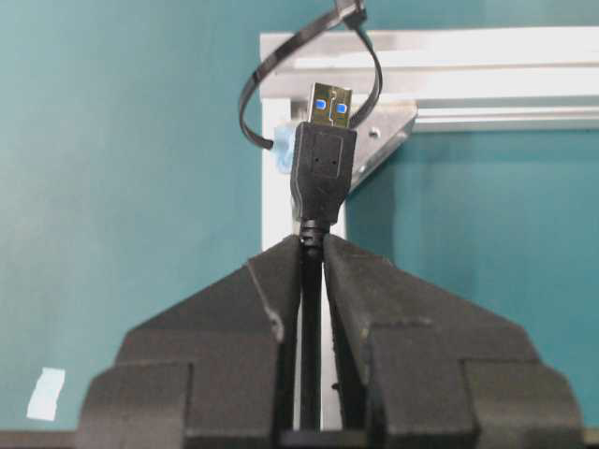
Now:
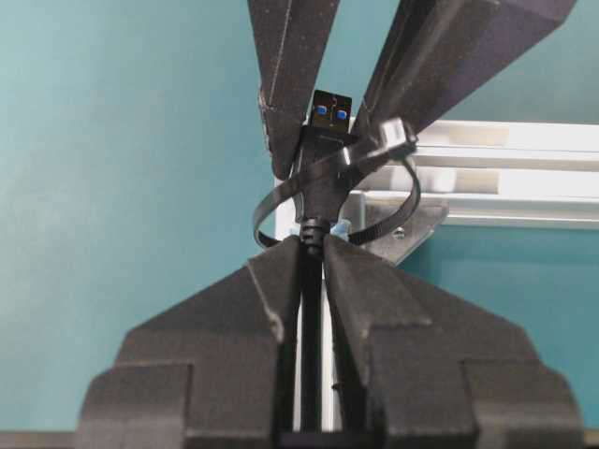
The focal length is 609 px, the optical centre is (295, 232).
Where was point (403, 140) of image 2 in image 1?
[354, 8]
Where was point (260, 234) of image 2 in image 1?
[246, 126]
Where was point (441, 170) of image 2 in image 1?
[410, 75]
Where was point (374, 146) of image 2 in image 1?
[329, 15]
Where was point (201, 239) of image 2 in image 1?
[195, 157]
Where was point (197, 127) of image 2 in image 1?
[186, 57]
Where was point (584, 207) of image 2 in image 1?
[545, 102]
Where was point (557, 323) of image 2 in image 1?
[527, 215]
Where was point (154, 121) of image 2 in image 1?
[147, 54]
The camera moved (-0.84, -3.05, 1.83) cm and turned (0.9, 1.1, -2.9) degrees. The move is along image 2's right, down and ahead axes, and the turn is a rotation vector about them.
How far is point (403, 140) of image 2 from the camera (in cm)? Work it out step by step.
Match in image 1: (354, 8)
Lens distortion: small
With the camera's turn undone = (354, 8) rotated by (-0.9, -1.1, 2.9) degrees = (353, 22)
Parallax in y = 22 − 140 = -118 px
Pixels from centre = 22 − 232 = -210 px
Depth = (focal length × move down − pixels from centre × move ahead) ÷ parallax = (609 × (-3.05) − (-210) × 1.83) ÷ (-118) = (-1857.45 − (-384.3)) ÷ (-118) = -1473.15 ÷ (-118) = 12.5 cm
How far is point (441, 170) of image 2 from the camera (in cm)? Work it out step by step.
Match in image 1: (410, 75)
Lens distortion: small
With the camera's turn undone = (410, 75) rotated by (-0.9, -1.1, 2.9) degrees = (405, 91)
Parallax in y = 91 − 170 = -79 px
Pixels from centre = 91 − 232 = -141 px
Depth = (focal length × move down − pixels from centre × move ahead) ÷ parallax = (609 × (-3.05) − (-141) × 1.83) ÷ (-79) = (-1857.45 − (-258.03)) ÷ (-79) = -1599.42 ÷ (-79) = 20.2 cm
